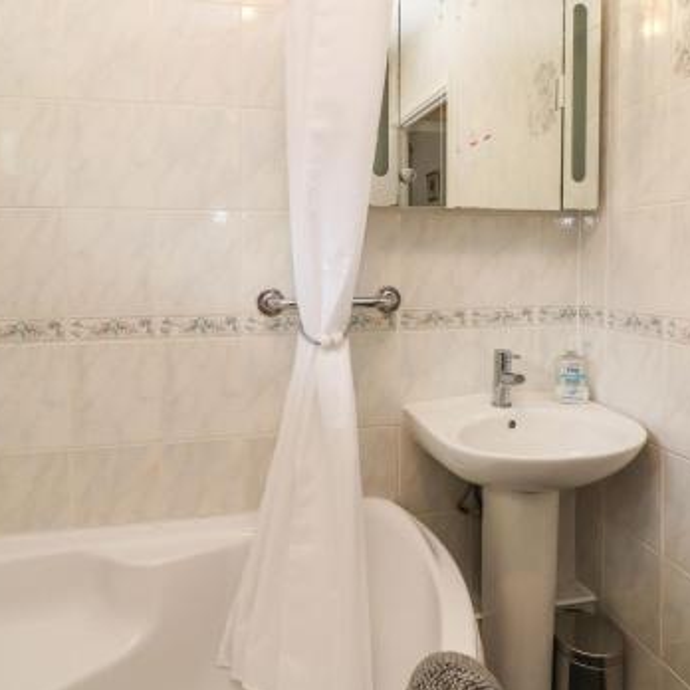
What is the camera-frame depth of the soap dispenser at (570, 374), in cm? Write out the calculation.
Opposite edges: (572, 350), (572, 403)
True size across the line of sight ≈ 13.4 cm
Apparent size = 403 - 350 = 53 px
Focal length ≈ 690 px
Depth = focal length * true size / apparent size = 690 * 13.4 / 53 = 174.5 cm
